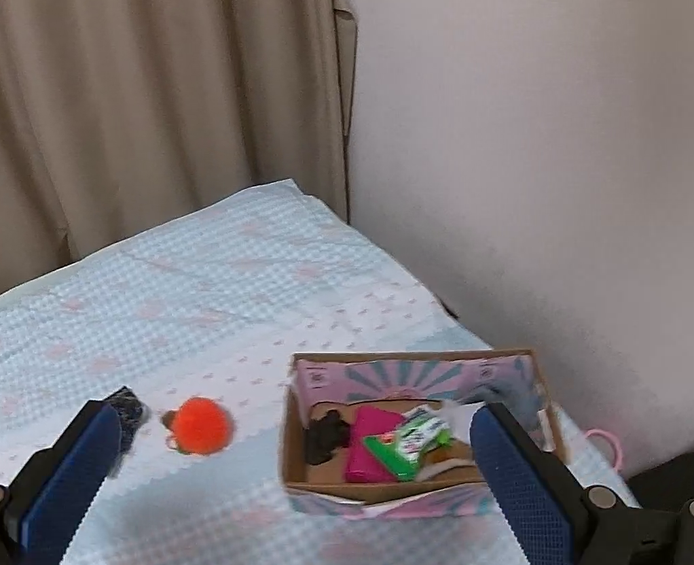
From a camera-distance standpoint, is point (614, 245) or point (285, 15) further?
point (285, 15)

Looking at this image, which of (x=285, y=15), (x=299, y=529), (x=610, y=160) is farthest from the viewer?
(x=285, y=15)

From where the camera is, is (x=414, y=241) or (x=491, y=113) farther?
(x=414, y=241)

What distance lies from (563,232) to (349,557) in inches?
21.85

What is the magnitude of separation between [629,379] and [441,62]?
24.82 inches

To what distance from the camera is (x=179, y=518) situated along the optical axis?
0.428 metres

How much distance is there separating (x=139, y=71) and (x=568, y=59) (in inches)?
30.25

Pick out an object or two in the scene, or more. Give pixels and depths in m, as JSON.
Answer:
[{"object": "scrunchie", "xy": [129, 415], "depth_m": 0.513}, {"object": "box", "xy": [380, 493], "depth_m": 0.385}, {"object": "pompom", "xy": [202, 425], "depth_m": 0.481}]

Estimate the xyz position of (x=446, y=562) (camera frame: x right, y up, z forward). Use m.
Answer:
(0.126, -0.316, 0.390)

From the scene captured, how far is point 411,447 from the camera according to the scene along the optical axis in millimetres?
428

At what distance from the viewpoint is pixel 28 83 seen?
1.849ft

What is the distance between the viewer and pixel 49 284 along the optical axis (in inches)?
27.17

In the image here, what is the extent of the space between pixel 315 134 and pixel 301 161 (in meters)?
0.082

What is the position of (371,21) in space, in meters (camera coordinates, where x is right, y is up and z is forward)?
(0.070, 0.547, 0.756)

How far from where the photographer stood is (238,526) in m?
0.427

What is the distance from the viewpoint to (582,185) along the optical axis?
0.544 metres

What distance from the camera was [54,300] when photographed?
666 mm

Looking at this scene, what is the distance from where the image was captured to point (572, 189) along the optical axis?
564 millimetres
